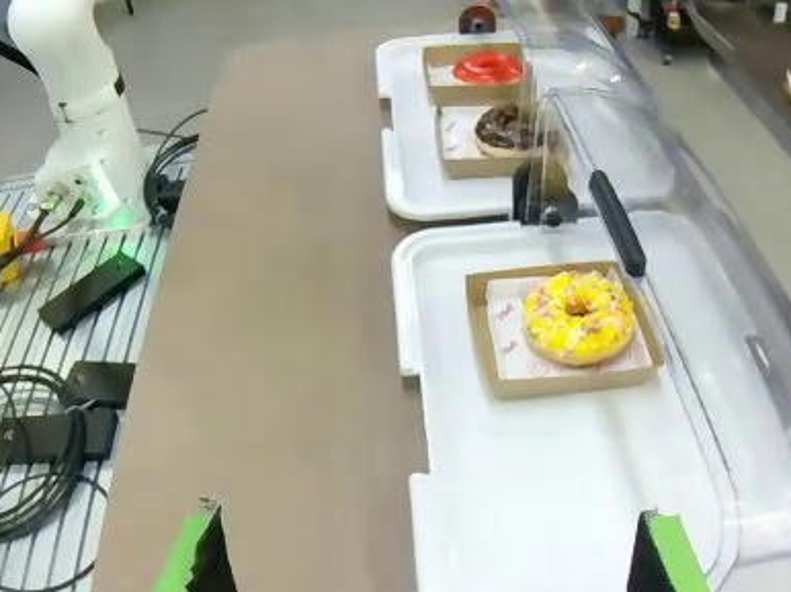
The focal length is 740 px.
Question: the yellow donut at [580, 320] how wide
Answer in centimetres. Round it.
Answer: ~9 cm

